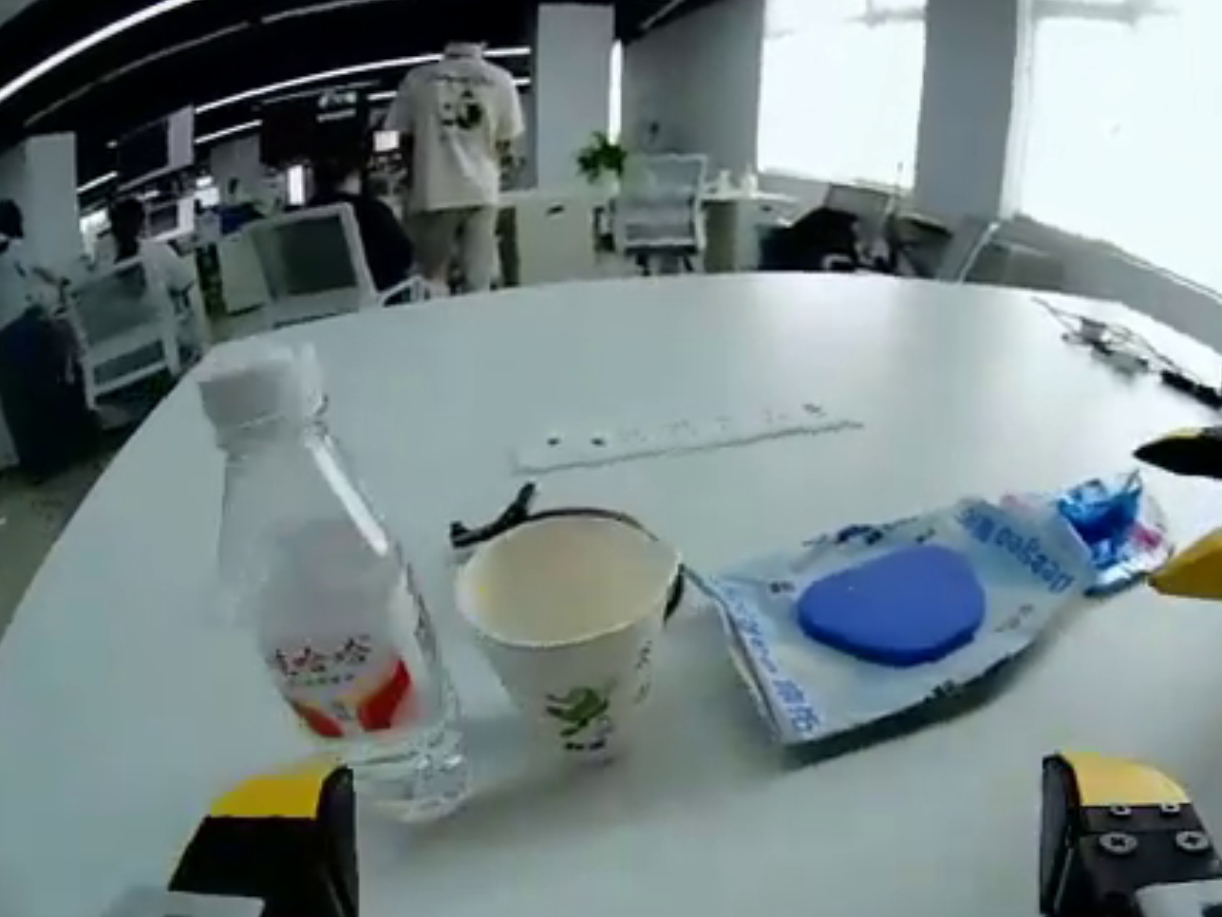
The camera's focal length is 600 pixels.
(1) Which would a tape measure from the camera show a bigger reading for, the white power strip at pixel <687, 437> or the paper cup at pixel <559, 596>?
Solution: The white power strip.
(2) To make the paper cup at pixel <559, 596> as far from the camera as the white power strip at pixel <687, 437>, which way would the paper cup at pixel <559, 596> need to move, away from the camera or toward the camera?
Solution: Away from the camera.
